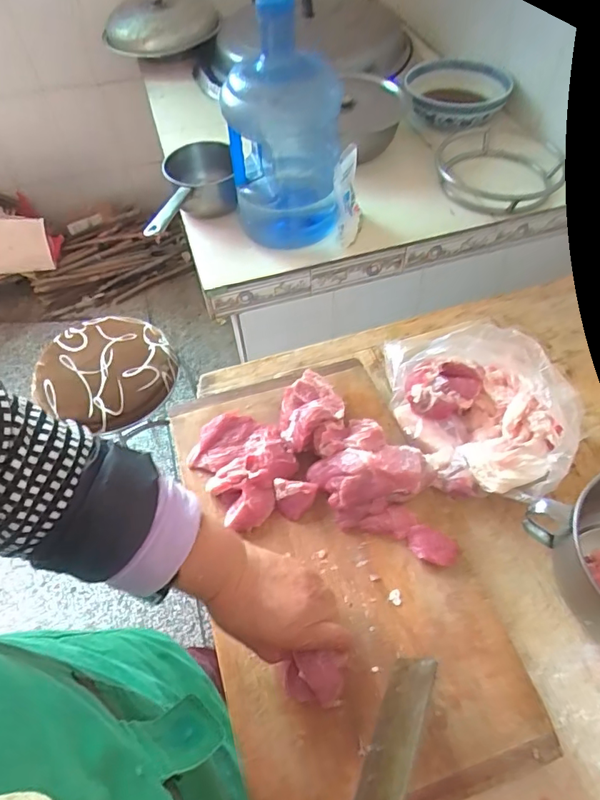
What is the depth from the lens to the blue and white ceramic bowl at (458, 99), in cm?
119.4
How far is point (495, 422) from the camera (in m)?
0.530
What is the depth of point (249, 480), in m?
0.520
